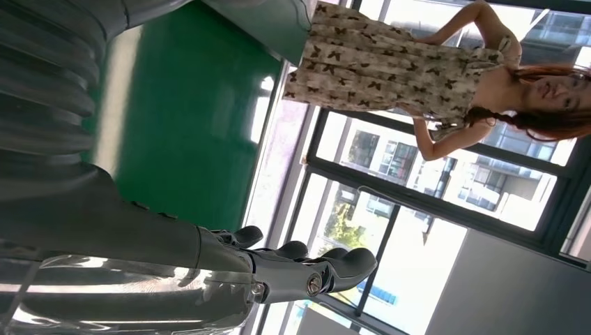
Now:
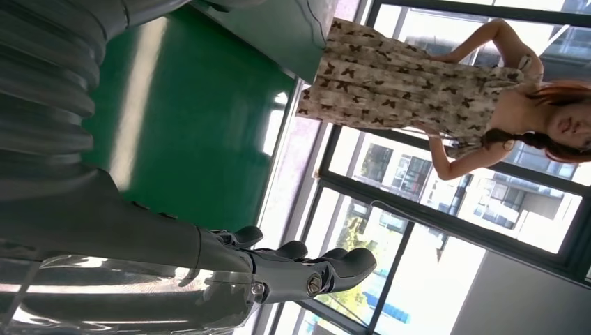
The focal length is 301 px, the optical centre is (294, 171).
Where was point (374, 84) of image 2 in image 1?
[360, 66]
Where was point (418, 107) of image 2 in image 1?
[403, 89]
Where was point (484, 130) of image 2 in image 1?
[466, 111]
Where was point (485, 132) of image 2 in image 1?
[467, 112]
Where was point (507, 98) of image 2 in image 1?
[487, 78]
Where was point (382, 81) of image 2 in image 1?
[367, 63]
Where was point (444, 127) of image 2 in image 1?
[428, 108]
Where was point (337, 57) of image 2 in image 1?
[323, 40]
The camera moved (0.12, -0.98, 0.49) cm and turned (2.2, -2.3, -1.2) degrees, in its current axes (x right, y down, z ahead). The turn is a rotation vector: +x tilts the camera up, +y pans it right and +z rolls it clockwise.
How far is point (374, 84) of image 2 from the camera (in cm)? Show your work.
Same point in image 1: (360, 66)
Lens distortion: small
Corrected for the turn = (360, 66) rotated by (-2.2, 2.3, 1.2) degrees = (374, 79)
Disparity in y = 79 - 84 = -5 px, too small to triangulate
Depth ≈ 110.6 cm
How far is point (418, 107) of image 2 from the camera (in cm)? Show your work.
Same point in image 1: (403, 89)
Lens distortion: small
Corrected for the turn = (403, 89) rotated by (-2.2, 2.3, 1.2) degrees = (417, 103)
Disparity in y = 103 - 107 = -4 px, too small to triangulate
Depth ≈ 108.4 cm
